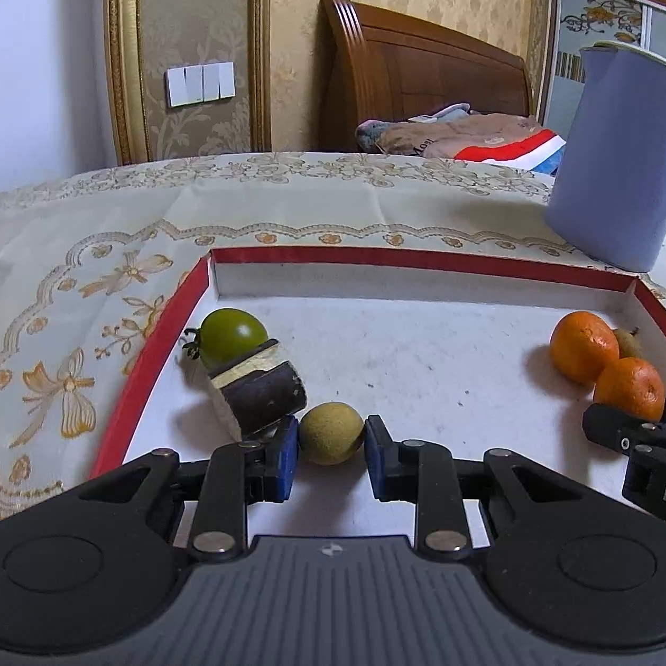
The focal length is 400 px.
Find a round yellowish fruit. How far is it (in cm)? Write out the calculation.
Position in the image: (330, 428)
Edge pixels: (331, 401), (331, 464)
Span in the image = 464 - 401 = 63 px
Physical span ≈ 2.4 cm
Distance = focal length · physical span / span in the image = 400 · 2.4 / 63 = 15.2 cm
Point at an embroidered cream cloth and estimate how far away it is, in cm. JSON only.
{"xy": [39, 292], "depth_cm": 25.9}
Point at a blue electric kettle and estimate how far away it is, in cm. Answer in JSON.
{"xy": [629, 168], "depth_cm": 28.2}
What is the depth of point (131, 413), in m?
0.148
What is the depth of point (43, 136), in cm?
60.4
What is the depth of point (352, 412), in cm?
14.8
